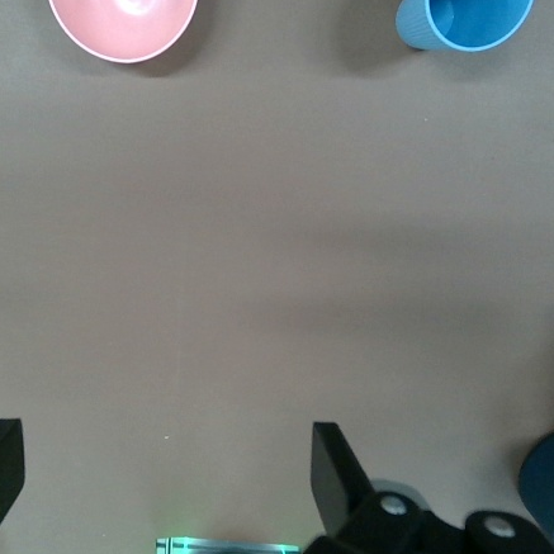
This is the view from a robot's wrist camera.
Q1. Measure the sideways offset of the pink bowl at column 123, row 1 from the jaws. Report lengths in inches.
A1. Left 2.5 inches

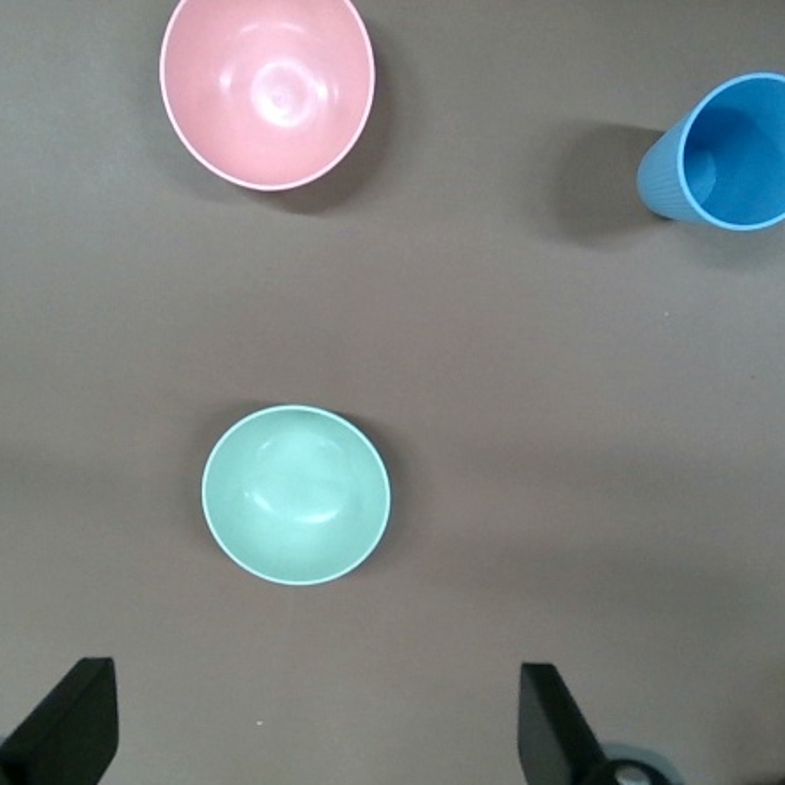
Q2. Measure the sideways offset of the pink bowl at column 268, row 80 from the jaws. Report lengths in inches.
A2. Left 2.2 inches

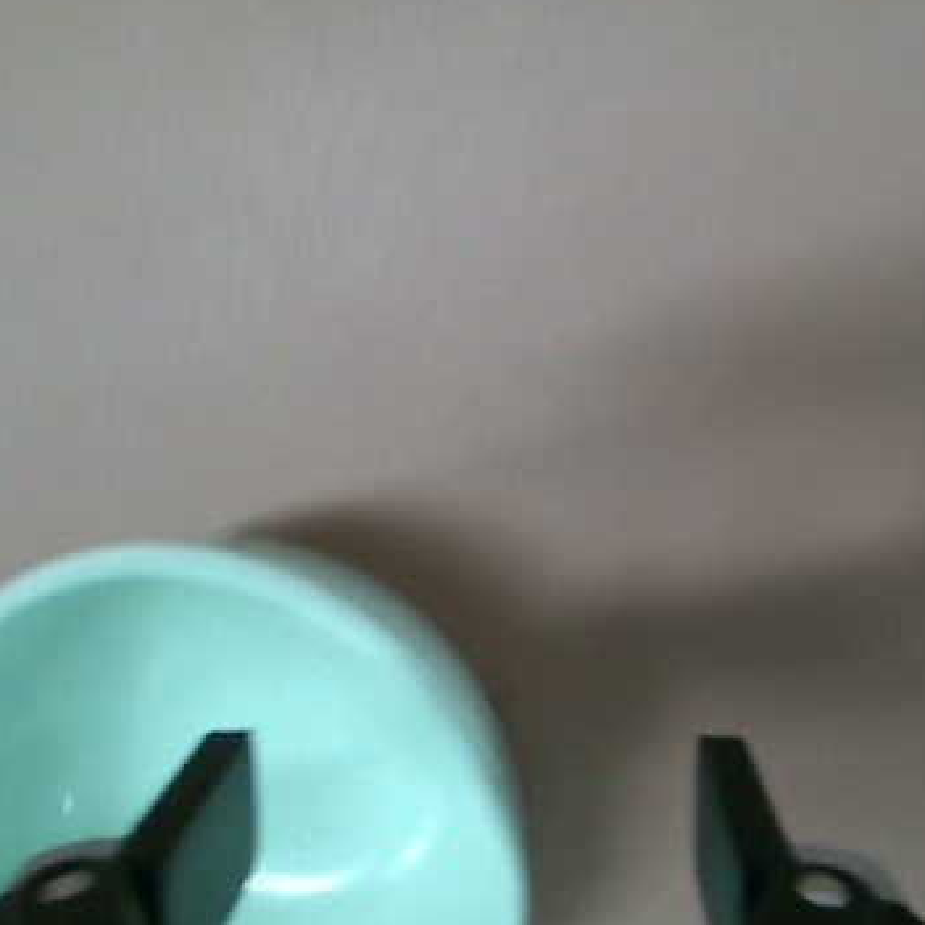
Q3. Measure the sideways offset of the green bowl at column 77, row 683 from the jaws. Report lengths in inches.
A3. Left 3.8 inches

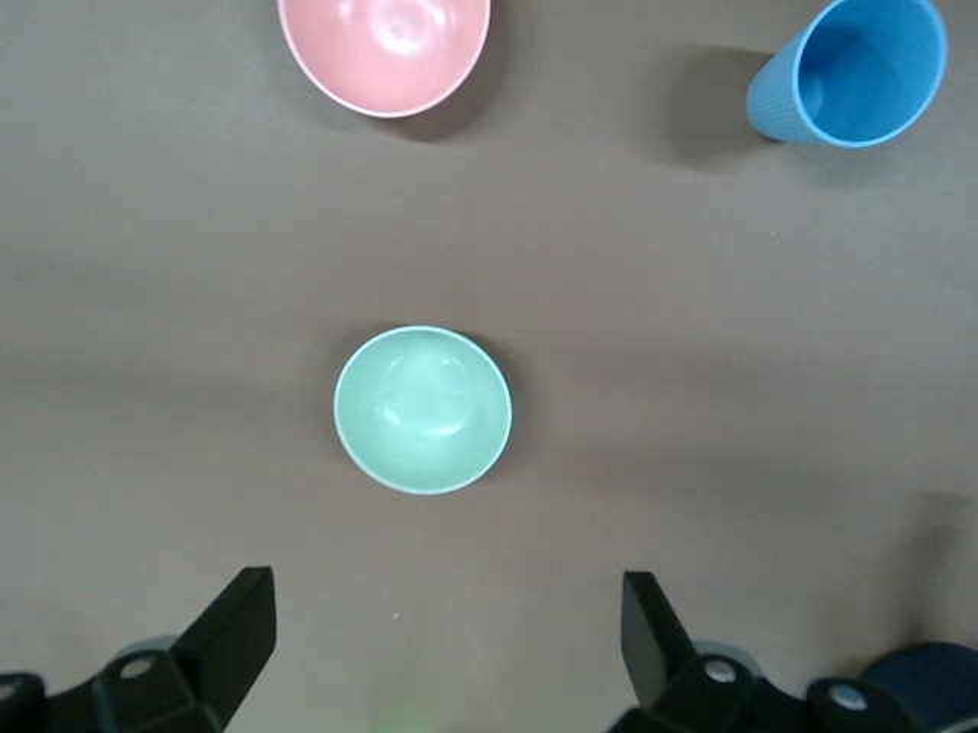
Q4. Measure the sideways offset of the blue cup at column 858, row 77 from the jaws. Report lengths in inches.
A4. Right 10.0 inches

